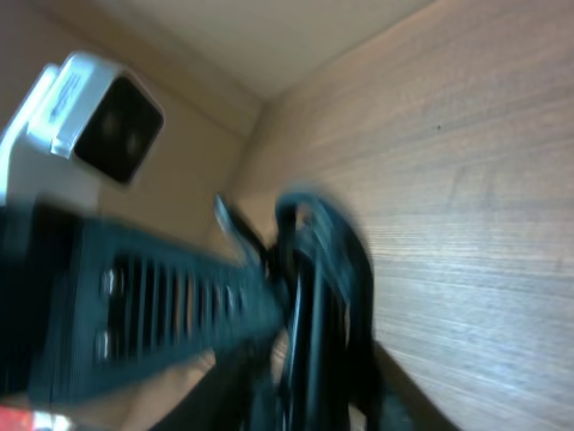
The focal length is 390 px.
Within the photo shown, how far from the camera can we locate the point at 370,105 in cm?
54.8

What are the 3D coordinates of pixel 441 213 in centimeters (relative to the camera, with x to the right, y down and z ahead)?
(14.6, -0.2, 35.6)

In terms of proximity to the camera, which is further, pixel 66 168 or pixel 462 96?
pixel 462 96

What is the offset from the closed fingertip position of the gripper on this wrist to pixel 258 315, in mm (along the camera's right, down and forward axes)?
(-15, 0, 42)

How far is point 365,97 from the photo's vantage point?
0.568 metres

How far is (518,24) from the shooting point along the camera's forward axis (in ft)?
1.243

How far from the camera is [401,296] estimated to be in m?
0.354

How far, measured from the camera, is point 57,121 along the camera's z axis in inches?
6.08

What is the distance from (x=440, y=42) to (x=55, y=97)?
0.458 metres

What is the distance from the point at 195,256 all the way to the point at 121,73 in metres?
0.084

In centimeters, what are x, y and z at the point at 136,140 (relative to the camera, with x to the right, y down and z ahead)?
(-7.0, -3.5, 18.4)

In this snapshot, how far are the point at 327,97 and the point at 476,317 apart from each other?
490 millimetres

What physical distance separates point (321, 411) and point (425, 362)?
0.278m

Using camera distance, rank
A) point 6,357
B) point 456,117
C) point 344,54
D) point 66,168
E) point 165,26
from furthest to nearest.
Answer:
point 165,26, point 344,54, point 456,117, point 66,168, point 6,357

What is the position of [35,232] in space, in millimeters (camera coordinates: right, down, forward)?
(-81, 6, 129)

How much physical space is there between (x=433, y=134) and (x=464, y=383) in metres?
0.254

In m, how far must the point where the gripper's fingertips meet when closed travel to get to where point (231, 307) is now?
0.049

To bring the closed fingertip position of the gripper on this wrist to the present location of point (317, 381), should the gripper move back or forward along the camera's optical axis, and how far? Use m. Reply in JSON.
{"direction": "back", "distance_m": 0.024}

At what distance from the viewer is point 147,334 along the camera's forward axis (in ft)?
0.428

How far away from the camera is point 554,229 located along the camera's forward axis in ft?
0.874

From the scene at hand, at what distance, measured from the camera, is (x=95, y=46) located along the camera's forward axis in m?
0.786

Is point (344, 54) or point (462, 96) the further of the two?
point (344, 54)

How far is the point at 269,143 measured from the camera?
80.5cm

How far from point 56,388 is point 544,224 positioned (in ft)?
0.999

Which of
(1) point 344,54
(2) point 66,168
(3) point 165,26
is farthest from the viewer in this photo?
(3) point 165,26

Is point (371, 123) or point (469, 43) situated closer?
point (469, 43)

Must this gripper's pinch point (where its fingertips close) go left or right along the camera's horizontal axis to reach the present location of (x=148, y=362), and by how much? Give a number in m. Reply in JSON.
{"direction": "left", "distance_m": 0.050}
